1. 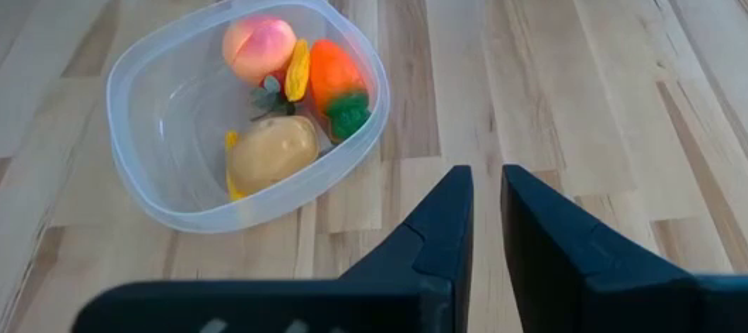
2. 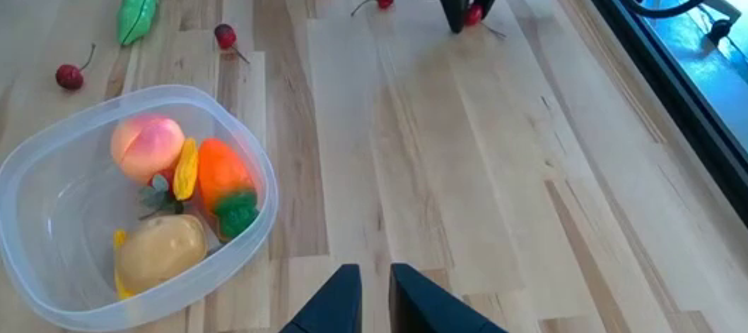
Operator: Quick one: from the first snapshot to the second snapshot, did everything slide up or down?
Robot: down
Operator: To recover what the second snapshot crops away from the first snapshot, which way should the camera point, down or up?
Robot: down
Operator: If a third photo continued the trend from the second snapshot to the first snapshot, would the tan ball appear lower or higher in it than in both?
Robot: higher
